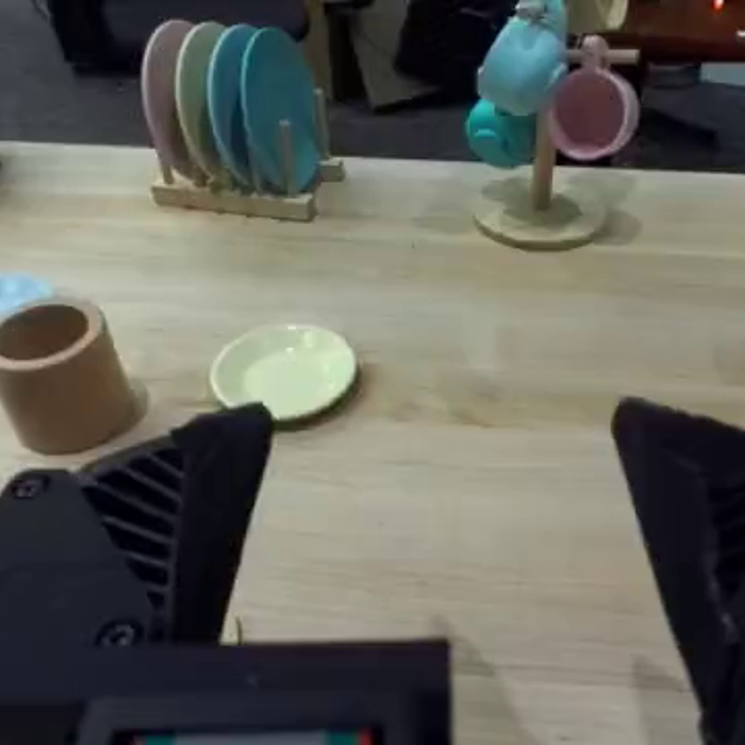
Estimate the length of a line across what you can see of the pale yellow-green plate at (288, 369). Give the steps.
Actual size ≈ 8.0 cm
Edges: (212, 373), (356, 373)
Apparent size = 356 − 212 = 144 px
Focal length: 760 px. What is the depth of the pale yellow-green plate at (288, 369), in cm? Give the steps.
Distance = focal length × actual size / apparent size = 760 × 8.0 / 144 = 42.2 cm
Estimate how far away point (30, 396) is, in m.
0.358
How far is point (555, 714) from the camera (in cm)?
28.4
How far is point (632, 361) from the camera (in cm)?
44.3
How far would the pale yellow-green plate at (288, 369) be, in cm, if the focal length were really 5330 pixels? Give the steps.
Distance = focal length × actual size / apparent size = 5330 × 8.0 / 144 = 296.1 cm
